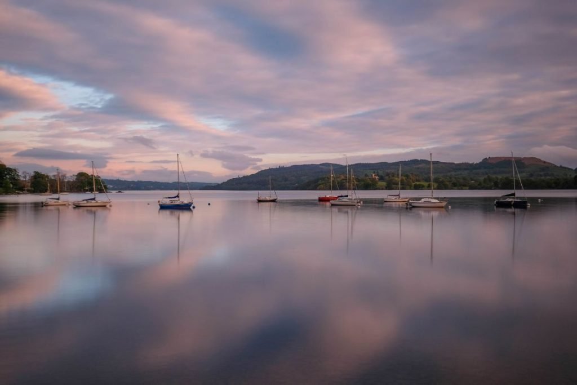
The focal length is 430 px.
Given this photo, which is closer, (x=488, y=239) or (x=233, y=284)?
(x=233, y=284)

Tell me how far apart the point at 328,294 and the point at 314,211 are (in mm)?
45230

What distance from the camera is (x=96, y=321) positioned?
34.0 feet

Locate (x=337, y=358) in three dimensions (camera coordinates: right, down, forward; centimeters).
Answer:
(91, 309, 794)

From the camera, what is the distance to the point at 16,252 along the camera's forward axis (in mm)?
21688

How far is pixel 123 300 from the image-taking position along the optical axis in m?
12.3

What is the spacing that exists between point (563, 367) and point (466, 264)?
11.0 meters

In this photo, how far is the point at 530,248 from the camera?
23.4m

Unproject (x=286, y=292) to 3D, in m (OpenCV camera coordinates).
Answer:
(-0.06, 3.11, 13.26)

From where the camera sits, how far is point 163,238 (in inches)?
1121

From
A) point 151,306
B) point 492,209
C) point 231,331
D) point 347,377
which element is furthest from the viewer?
point 492,209

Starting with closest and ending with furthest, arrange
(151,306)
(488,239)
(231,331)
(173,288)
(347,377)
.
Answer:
(347,377) → (231,331) → (151,306) → (173,288) → (488,239)

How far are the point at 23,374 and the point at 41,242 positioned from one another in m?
21.5

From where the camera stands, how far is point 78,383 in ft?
22.9

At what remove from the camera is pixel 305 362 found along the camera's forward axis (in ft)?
25.4

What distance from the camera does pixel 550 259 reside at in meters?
19.8

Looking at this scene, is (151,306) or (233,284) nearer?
(151,306)

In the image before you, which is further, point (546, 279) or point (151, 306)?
point (546, 279)

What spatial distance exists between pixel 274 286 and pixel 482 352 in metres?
7.28

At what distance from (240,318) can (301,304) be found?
1988mm

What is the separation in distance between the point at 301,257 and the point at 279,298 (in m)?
7.69

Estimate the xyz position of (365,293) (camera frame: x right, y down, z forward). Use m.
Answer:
(2.37, 3.12, 13.09)

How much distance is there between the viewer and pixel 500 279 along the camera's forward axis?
49.8 ft
